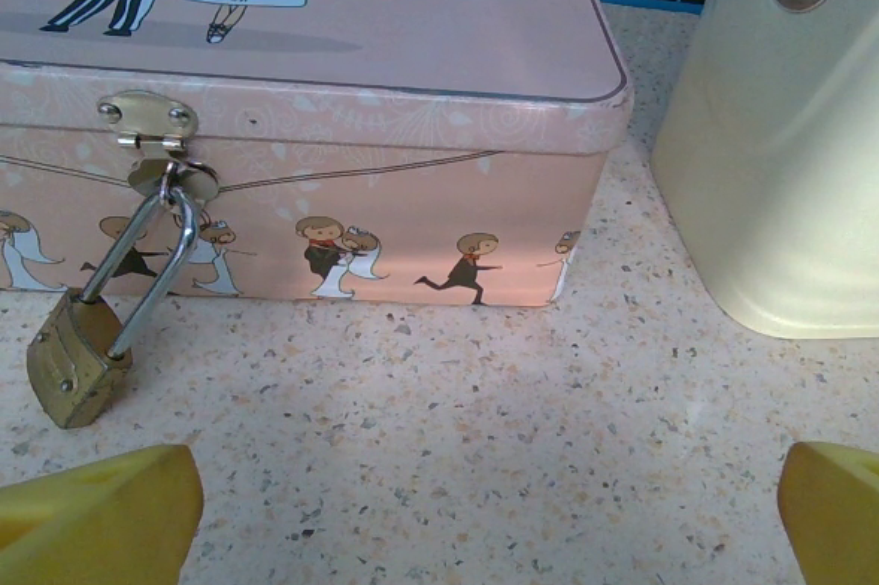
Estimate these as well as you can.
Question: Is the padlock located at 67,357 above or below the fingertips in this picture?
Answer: The padlock located at 67,357 appears above the fingertips in the picture.

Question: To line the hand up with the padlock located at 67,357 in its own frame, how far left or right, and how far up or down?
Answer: To center the padlock located at 67,357 on the tool axis, the gripper moves 113 mm left and 21 mm down.

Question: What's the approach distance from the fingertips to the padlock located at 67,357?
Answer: About 59 mm.

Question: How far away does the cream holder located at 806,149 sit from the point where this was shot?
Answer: 168 mm from the camera.

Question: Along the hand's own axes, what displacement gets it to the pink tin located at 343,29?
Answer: Move the gripper 39 mm left, 58 mm up and 103 mm forward.

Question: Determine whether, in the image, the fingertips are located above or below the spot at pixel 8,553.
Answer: The fingertips appear above the spot at pixel 8,553 in the image.

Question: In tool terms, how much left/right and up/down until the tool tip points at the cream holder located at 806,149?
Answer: The move is 93 mm right and 26 mm up.

